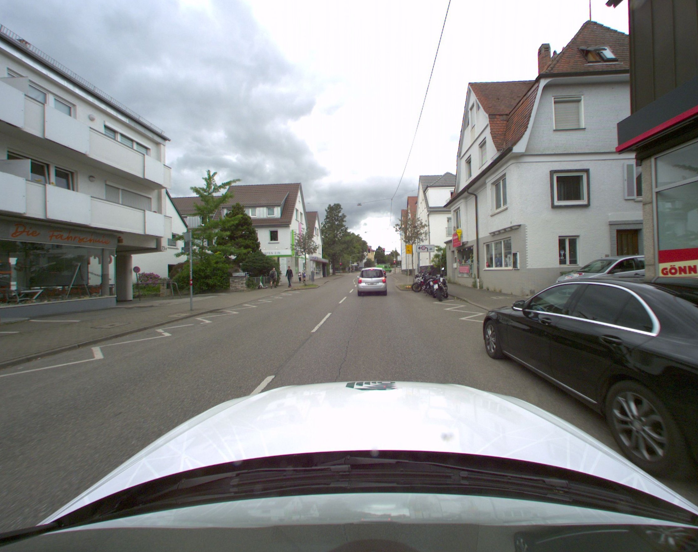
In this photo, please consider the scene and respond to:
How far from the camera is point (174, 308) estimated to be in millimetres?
13340

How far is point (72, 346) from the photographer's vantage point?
24.0ft

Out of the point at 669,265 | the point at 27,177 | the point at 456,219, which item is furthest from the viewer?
the point at 456,219

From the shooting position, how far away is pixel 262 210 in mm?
35738

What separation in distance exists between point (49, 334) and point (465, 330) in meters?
10.4

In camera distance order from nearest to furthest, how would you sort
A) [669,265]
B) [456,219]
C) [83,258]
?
[669,265] → [83,258] → [456,219]

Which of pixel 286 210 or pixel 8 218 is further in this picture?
pixel 286 210

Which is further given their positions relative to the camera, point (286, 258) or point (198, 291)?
point (286, 258)

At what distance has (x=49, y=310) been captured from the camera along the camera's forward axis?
39.8 ft

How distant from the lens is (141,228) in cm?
1507

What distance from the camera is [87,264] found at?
48.4ft

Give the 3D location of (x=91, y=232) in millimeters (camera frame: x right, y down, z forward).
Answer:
(-11033, -1855, 13651)

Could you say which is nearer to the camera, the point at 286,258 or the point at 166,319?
the point at 166,319

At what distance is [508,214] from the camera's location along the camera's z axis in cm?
1324

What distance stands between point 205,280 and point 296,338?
17813mm

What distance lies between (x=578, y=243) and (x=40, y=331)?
18631 millimetres

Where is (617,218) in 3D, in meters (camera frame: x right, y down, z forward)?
(11.40, -2.38, 12.06)

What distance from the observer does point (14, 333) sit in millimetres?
8183

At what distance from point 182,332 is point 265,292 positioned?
13385 millimetres

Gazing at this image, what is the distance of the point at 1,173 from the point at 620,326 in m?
14.9

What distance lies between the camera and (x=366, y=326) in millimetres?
7865

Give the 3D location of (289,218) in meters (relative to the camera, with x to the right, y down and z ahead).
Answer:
(-6.78, -6.67, 35.48)

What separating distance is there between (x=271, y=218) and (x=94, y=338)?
29.0m
